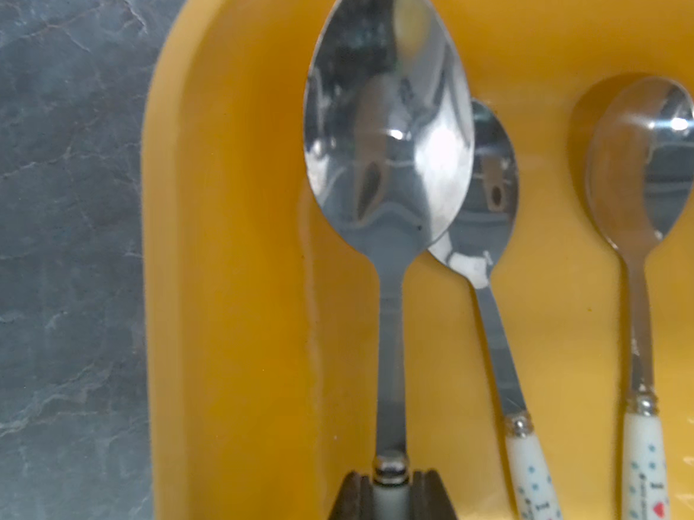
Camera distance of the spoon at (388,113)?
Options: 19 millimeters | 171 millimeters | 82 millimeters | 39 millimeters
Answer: 82 millimeters
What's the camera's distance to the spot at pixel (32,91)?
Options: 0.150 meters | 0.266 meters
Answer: 0.150 meters
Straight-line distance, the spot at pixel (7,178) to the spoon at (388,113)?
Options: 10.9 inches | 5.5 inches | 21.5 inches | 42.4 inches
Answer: 5.5 inches
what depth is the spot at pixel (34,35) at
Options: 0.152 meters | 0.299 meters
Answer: 0.152 meters
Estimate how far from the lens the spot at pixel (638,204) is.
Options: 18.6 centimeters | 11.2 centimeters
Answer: 11.2 centimeters
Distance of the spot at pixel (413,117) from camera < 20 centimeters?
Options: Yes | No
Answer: Yes
